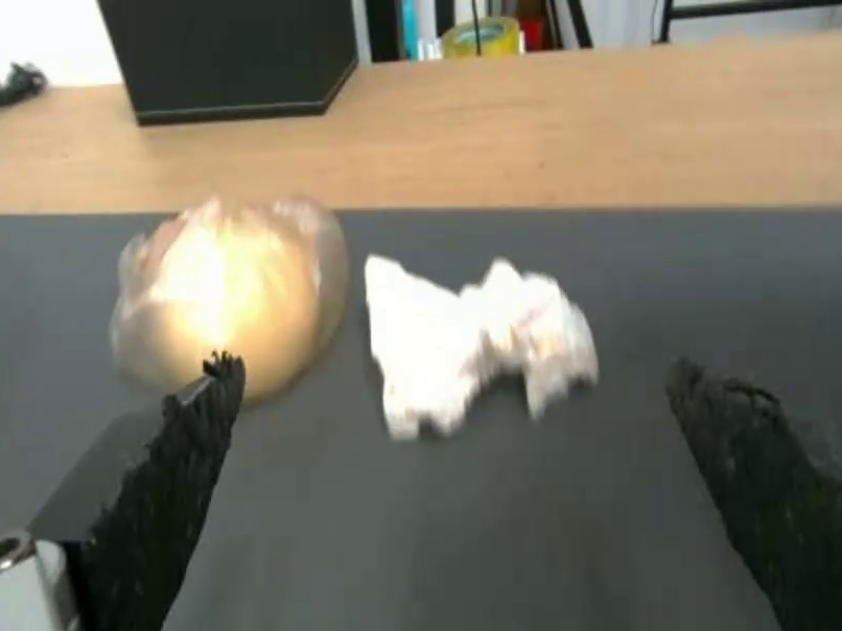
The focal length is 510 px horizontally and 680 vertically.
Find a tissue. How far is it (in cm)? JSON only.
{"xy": [475, 340], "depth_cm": 22.0}
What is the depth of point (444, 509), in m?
0.203
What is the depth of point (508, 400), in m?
0.235
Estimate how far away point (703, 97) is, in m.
0.436
